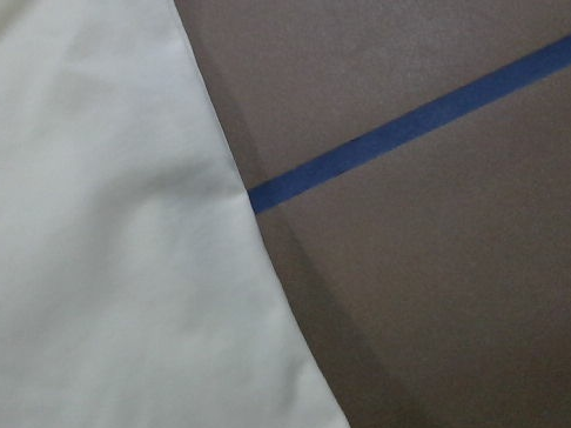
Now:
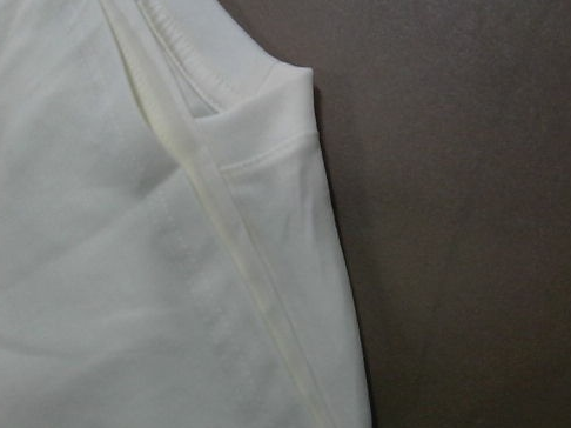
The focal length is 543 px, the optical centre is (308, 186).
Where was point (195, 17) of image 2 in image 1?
out of view
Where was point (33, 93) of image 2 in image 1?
out of view
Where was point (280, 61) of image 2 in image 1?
out of view
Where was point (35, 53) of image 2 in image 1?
out of view
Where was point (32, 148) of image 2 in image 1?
out of view
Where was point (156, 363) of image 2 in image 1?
out of view
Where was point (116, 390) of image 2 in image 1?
out of view
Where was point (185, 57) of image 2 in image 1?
out of view
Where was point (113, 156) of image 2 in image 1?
out of view
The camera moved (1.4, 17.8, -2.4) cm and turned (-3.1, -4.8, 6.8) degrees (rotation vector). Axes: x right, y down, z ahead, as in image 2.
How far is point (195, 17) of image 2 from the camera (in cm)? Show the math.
Match in image 1: out of view, so can't triangulate
Depth by eye ≈ 20.6 cm
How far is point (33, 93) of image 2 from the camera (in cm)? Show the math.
Match in image 1: out of view, so can't triangulate
Depth by eye ≈ 22.4 cm
